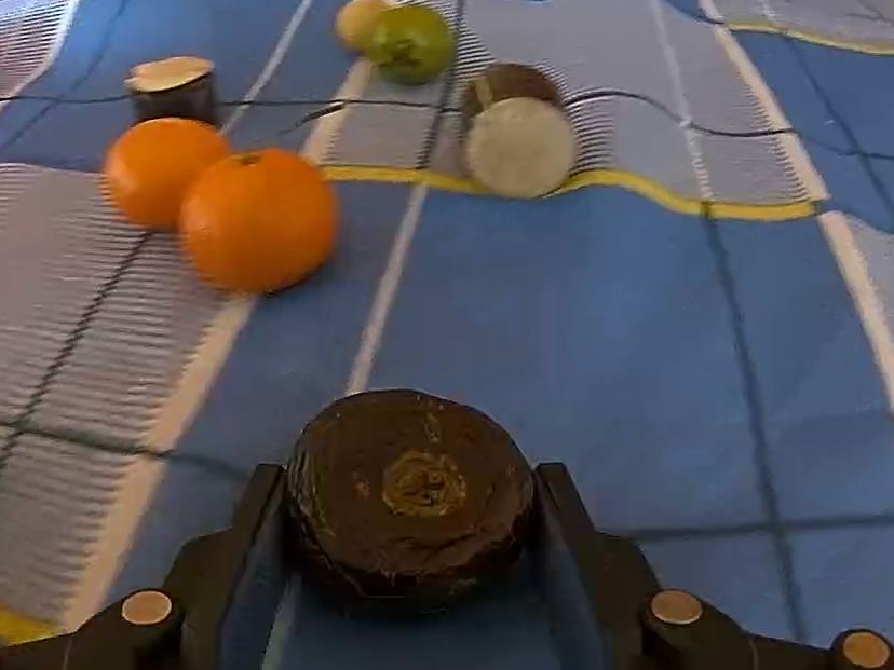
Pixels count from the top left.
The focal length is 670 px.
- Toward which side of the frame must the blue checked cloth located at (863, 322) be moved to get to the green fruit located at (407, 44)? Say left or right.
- left
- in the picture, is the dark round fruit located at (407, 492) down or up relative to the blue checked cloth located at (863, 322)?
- down
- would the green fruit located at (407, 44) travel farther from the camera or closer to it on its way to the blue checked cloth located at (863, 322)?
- closer
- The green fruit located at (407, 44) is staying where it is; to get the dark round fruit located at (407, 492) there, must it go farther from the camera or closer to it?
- farther
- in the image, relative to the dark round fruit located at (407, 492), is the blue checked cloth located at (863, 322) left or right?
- right
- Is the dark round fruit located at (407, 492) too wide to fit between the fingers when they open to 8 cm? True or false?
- false
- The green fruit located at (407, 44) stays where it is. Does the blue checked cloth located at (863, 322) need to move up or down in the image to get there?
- up
